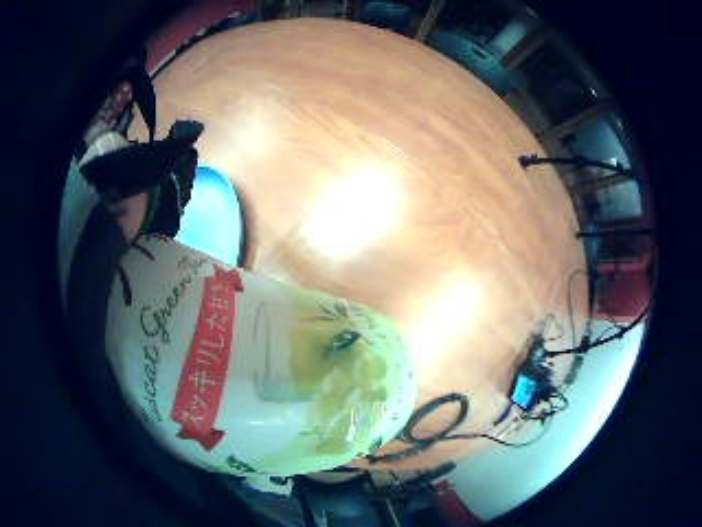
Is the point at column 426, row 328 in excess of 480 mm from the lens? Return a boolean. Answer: False
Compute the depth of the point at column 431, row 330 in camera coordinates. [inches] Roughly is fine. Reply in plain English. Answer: In camera coordinates, the point at column 431, row 330 has a depth of 9 in.
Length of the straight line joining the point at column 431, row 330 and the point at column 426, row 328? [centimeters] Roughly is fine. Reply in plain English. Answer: The direct distance between the point at column 431, row 330 and the point at column 426, row 328 works out to 1 cm.
